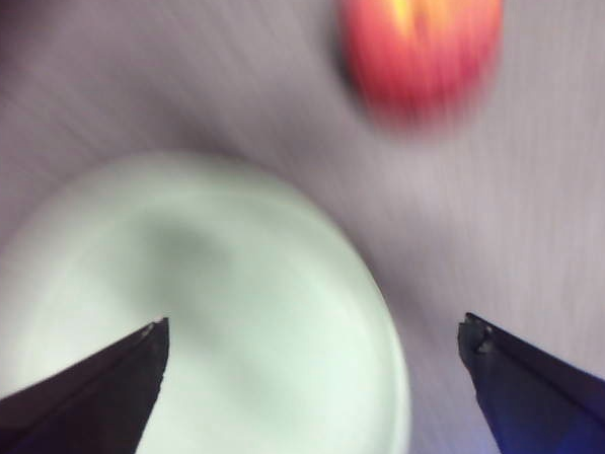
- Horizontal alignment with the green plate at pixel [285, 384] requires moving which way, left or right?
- left
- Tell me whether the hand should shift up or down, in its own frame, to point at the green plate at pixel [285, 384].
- down
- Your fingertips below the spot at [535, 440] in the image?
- no
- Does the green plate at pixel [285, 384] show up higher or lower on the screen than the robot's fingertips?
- lower
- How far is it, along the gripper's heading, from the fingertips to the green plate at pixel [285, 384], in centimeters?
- about 7.0 cm
